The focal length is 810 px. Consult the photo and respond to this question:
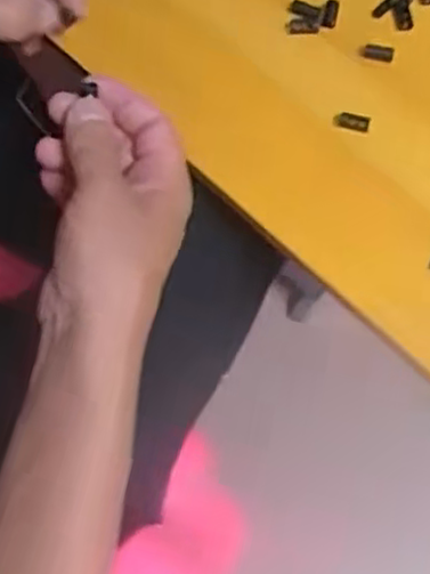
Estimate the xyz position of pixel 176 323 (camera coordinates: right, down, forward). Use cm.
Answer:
(-2.7, 2.5, 56.6)

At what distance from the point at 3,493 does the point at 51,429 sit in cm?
3.5

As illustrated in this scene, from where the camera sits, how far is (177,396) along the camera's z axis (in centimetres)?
56.7

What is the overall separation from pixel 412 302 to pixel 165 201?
15.9cm

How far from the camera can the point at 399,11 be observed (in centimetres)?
51.6

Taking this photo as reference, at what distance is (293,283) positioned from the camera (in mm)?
914

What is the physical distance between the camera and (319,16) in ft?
1.687

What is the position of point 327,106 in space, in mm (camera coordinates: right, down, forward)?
(71, -113, 500)

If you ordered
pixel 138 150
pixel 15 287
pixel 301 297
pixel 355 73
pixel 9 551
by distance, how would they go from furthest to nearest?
1. pixel 301 297
2. pixel 15 287
3. pixel 355 73
4. pixel 138 150
5. pixel 9 551

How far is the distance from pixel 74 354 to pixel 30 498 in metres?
0.066

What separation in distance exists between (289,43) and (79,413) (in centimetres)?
28.2

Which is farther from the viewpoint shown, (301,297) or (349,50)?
(301,297)

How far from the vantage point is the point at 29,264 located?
2.268 ft

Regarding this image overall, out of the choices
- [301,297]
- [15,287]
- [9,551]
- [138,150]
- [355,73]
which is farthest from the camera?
[301,297]

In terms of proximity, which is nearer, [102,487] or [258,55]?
[102,487]

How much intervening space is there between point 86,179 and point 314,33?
0.711 feet

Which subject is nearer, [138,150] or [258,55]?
[138,150]

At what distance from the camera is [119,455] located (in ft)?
1.241

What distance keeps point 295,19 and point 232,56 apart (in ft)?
0.157

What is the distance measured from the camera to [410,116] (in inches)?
19.51

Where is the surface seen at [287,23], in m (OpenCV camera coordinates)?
(0.048, -0.172, 0.519)

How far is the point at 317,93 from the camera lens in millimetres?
507

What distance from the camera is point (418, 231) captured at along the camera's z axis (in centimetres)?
46.9
